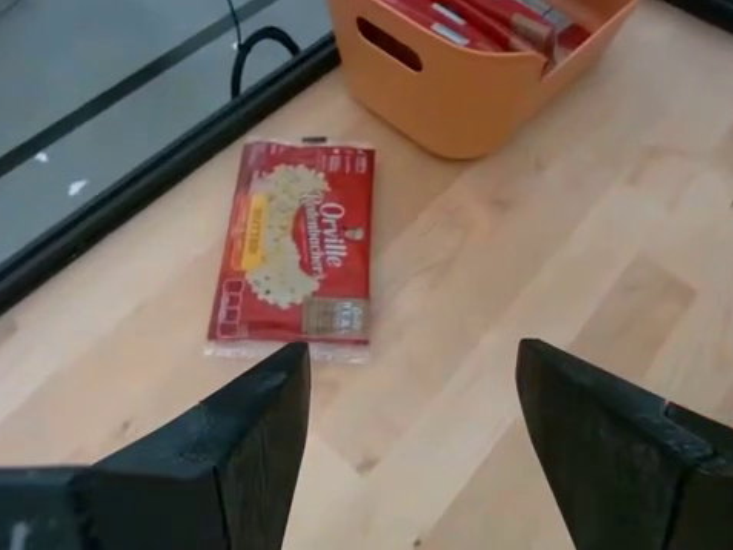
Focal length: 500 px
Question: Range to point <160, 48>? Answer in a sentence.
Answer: The camera sees point <160, 48> at a depth of 66.2 inches.

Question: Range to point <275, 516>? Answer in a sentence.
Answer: The camera sees point <275, 516> at a depth of 3.2 inches.

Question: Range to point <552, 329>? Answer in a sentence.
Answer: The camera sees point <552, 329> at a depth of 13.1 inches.

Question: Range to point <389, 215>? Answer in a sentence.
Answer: The camera sees point <389, 215> at a depth of 14.8 inches.

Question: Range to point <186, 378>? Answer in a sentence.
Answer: The camera sees point <186, 378> at a depth of 12.5 inches.

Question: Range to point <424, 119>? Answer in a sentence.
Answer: The camera sees point <424, 119> at a depth of 14.4 inches.

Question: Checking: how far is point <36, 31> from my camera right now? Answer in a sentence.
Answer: The camera sees point <36, 31> at a depth of 68.1 inches.

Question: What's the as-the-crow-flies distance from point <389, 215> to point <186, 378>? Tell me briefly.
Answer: Straight-line distance, point <389, 215> to point <186, 378>: 7.1 inches.

